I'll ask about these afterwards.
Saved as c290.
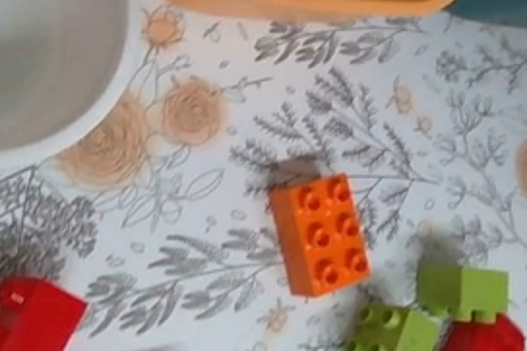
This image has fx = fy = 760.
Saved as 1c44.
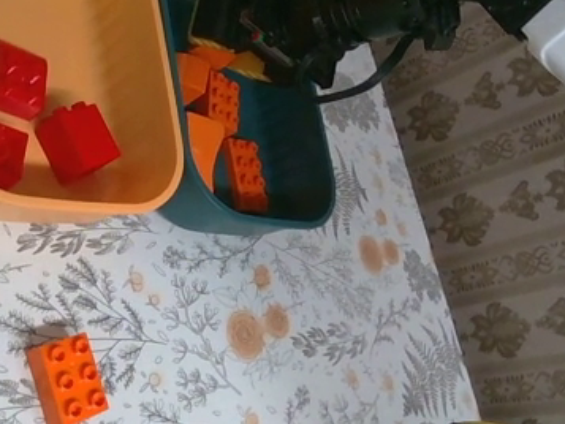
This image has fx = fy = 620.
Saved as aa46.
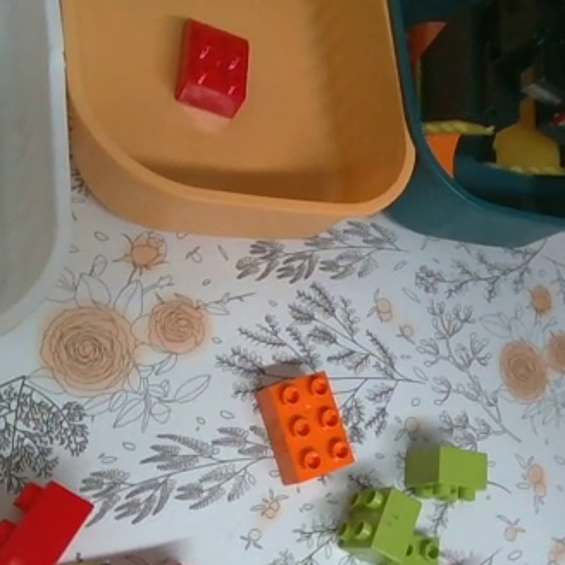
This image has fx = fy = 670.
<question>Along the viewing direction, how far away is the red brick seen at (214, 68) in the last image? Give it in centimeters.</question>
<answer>34.0</answer>
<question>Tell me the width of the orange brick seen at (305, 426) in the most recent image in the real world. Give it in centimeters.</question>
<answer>3.6</answer>
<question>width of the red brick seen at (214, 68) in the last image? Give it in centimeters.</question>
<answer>3.4</answer>
